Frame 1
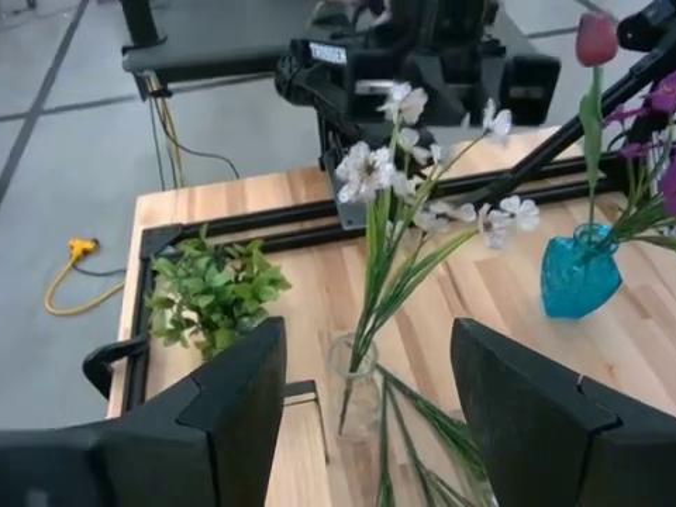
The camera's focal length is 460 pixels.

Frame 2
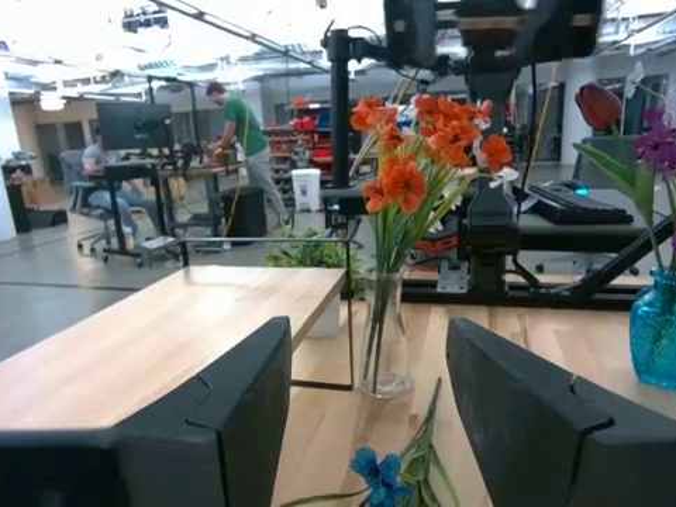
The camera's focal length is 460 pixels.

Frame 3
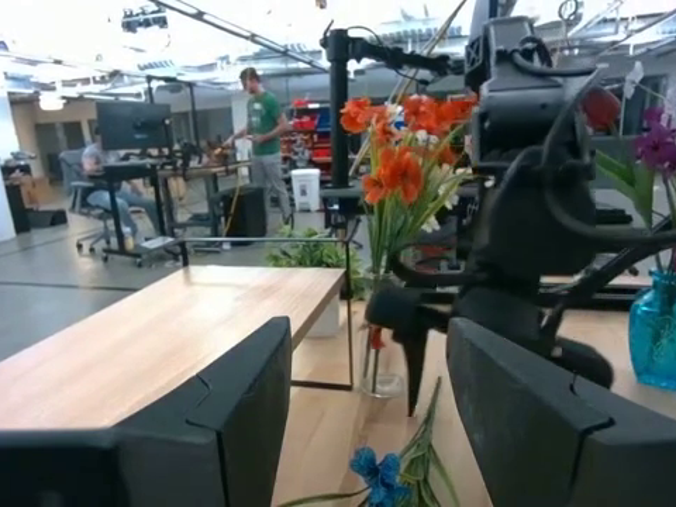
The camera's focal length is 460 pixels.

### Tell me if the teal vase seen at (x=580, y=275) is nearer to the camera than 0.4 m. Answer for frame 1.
no

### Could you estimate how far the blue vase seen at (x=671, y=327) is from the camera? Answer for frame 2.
about 0.49 m

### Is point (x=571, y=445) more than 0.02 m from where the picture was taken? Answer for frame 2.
yes

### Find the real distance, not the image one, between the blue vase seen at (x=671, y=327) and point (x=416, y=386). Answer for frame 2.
about 0.28 m

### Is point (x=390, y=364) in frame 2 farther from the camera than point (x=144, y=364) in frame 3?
yes

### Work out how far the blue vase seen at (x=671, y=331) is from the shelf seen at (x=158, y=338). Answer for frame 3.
about 0.52 m

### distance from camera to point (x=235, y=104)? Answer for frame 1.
about 2.63 m

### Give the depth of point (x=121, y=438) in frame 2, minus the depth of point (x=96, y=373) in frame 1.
-0.50 m

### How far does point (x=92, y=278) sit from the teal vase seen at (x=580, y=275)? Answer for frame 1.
about 1.83 m

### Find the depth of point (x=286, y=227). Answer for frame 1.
about 0.71 m

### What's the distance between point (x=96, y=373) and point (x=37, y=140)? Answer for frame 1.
about 2.54 m

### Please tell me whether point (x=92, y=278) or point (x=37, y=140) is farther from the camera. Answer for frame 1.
point (x=37, y=140)

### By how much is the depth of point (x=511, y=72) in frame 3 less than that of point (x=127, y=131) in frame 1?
2.16 m

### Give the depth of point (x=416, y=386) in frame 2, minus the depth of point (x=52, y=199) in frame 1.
-1.66 m

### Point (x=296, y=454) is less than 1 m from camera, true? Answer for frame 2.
yes

